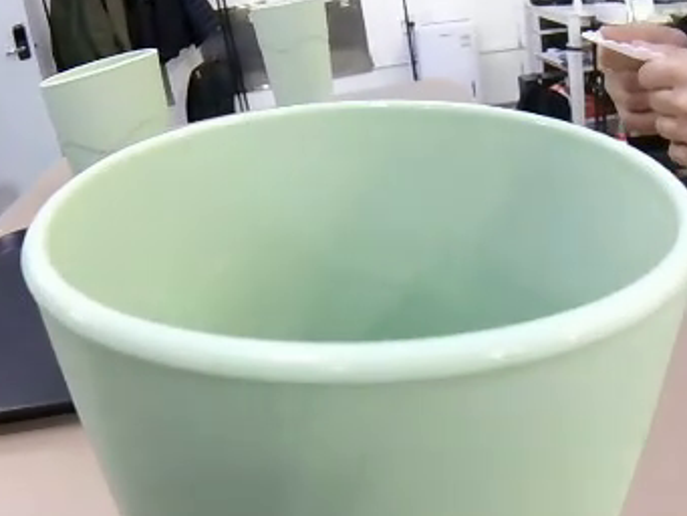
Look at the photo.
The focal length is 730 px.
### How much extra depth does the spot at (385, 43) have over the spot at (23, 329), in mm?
3758 mm

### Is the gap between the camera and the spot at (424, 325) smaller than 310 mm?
yes

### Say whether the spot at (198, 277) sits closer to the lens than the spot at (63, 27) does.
yes

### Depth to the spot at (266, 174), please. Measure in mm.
120 mm

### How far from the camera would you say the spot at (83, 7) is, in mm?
3766 mm

